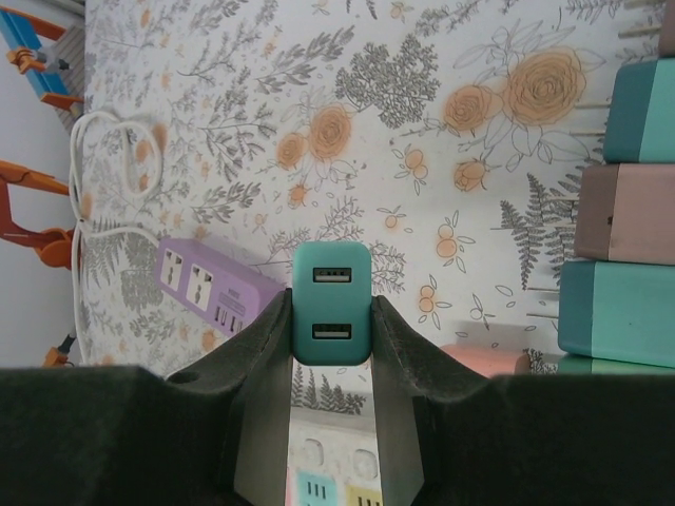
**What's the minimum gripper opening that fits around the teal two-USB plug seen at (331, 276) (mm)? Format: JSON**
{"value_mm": 25}

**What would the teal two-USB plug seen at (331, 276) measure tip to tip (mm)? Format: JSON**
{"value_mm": 39}

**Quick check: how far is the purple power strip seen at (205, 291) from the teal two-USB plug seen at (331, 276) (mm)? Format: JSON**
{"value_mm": 246}

